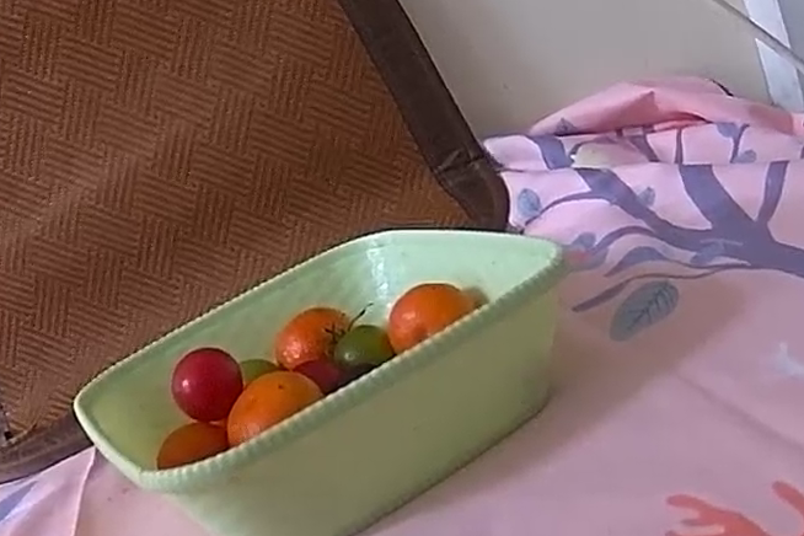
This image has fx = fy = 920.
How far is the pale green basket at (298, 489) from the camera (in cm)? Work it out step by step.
True size ≈ 15.0 cm
Opposite edges: (158, 492), (562, 265)
Size in the image = sqrt((562 - 158)^2 + (492 - 265)^2) = 463 px
Distance = focal length * true size / size in the image = 920 * 15.0 / 463 = 29.8 cm
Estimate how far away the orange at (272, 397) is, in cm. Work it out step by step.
True size ≈ 3.5 cm
Opposite edges: (227, 423), (307, 377)
Size in the image = sqrt((307 - 227)^2 + (423 - 377)^2) = 92 px
Distance = focal length * true size / size in the image = 920 * 3.5 / 92 = 35.0 cm
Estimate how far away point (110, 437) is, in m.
0.37
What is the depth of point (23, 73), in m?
0.52
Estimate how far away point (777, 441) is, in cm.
24.8
